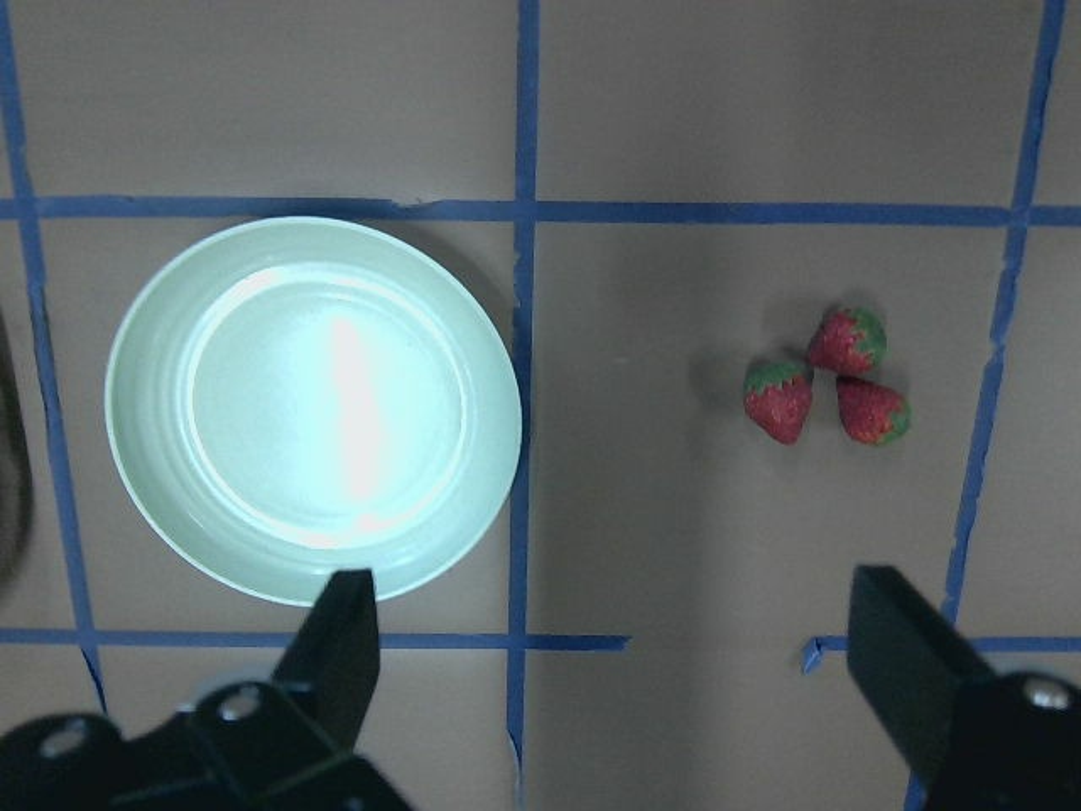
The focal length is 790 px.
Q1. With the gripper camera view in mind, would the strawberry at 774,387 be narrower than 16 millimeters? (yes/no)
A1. No.

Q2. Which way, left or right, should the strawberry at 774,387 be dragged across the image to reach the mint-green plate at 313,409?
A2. Left.

